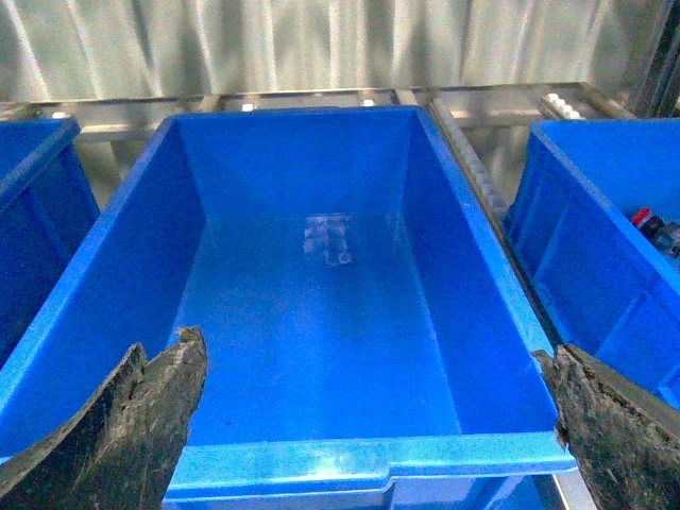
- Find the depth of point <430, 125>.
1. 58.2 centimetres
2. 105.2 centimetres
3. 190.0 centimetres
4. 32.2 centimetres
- 1
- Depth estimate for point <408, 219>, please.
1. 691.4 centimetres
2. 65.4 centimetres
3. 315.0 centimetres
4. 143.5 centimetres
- 2
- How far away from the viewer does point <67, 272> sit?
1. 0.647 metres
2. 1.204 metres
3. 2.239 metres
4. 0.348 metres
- 4
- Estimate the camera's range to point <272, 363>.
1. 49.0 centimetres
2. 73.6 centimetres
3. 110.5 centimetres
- 1
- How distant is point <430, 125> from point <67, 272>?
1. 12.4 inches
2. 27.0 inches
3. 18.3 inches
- 3
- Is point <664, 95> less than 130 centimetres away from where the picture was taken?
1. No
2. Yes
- 2
